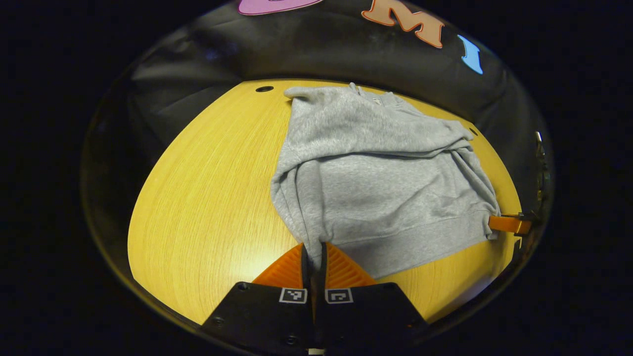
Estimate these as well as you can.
The point at x=358, y=215 has a depth from the camera of 16 cm.
The distance from the camera to the point at x=421, y=126 is 21 cm.
The point at x=375, y=127 lies at roughly 18 cm from the camera.
The segment joining the point at x=395, y=213 and the point at x=375, y=127 has a length of 12 cm.
Between the point at x=395, y=213 and the point at x=341, y=252, the one more in the foreground is the point at x=341, y=252.
From the viewpoint of this photo, the point at x=347, y=285 is 8 cm away.
